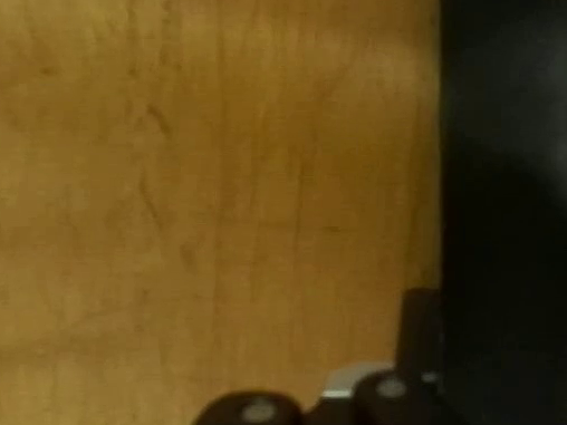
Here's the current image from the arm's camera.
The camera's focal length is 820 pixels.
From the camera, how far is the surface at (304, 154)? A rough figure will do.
16 cm
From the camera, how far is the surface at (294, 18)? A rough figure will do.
15 cm
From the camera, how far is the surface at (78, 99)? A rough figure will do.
16 cm
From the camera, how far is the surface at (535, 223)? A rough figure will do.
14 cm
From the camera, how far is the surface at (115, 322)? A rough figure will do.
17 cm
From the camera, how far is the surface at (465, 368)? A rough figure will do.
15 cm
